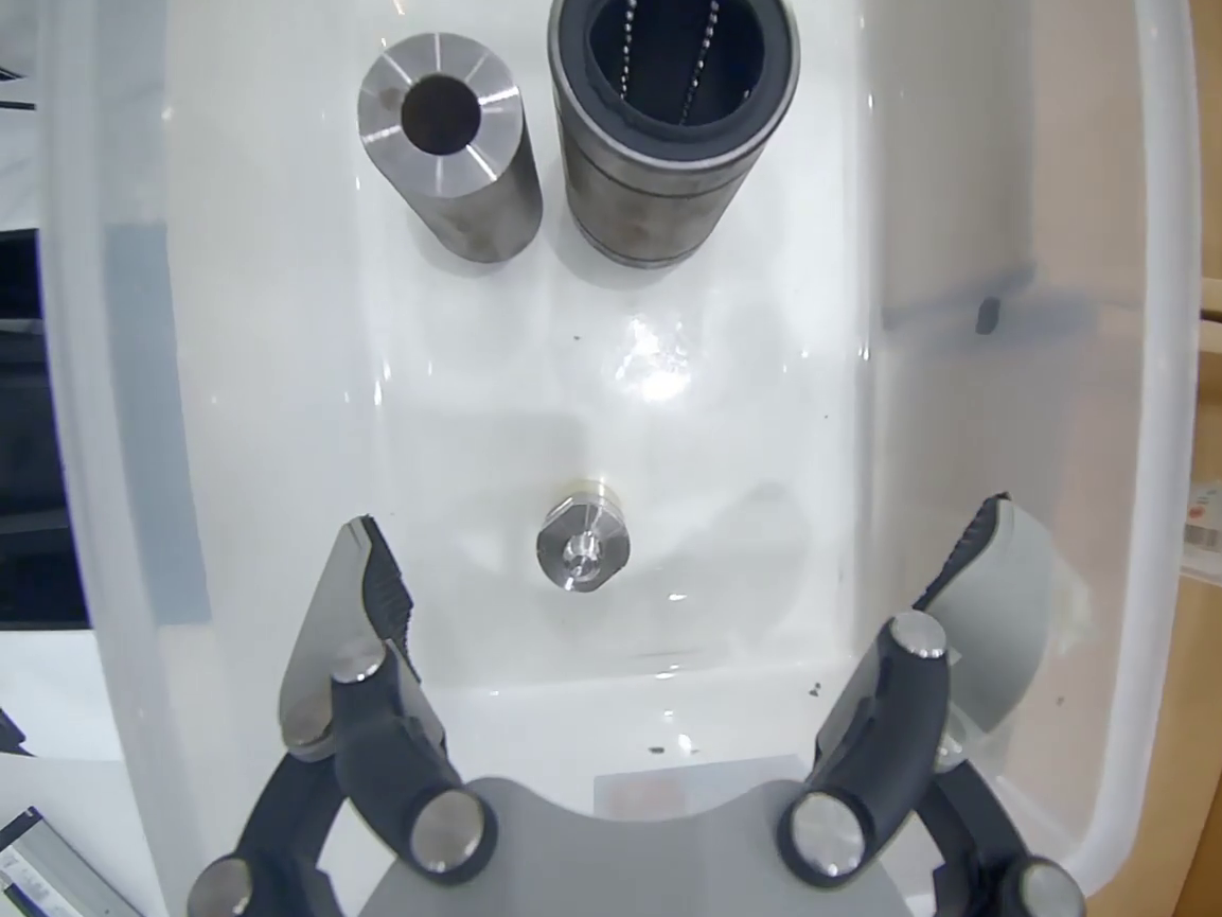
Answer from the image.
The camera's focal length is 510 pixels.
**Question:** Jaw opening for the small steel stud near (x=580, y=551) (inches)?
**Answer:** roughly 1.0 inches

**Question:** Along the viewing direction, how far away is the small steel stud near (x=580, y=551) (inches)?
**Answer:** Roughly 5.2 inches from the viewpoint.

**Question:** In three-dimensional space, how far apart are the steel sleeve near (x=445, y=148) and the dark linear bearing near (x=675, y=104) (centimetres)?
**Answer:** That's roughly 6.0 centimetres.

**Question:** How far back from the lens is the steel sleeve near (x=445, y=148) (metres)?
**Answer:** Estimated at 0.121 metres.

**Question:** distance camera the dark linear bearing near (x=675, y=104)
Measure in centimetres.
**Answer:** 12.9 centimetres from the camera.

